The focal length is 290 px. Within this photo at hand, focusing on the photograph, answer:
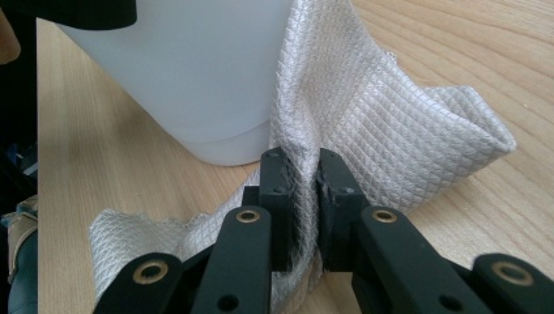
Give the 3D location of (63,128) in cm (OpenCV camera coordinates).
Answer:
(-15.8, -2.1, 20.9)

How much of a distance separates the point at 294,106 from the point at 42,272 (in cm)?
15.6

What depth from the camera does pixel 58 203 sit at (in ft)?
0.551

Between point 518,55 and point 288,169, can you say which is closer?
point 288,169

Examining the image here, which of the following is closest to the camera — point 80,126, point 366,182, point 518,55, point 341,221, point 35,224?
point 341,221

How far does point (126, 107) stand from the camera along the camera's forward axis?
0.196 meters

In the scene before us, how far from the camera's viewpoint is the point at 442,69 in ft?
0.426

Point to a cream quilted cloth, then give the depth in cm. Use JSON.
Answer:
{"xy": [392, 118], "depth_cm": 9.5}

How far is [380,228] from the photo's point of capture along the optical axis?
0.062 m

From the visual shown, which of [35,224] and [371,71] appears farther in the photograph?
[35,224]

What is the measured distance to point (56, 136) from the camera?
0.206m

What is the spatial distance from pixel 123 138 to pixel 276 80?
0.133m

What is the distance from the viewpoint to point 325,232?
0.250 feet

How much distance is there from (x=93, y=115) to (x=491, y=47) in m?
0.244

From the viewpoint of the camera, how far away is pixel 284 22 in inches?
3.35

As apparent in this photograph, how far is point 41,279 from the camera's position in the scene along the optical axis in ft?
0.468

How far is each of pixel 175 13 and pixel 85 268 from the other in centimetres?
12.9

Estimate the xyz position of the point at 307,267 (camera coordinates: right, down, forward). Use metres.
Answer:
(0.009, 0.032, 0.081)
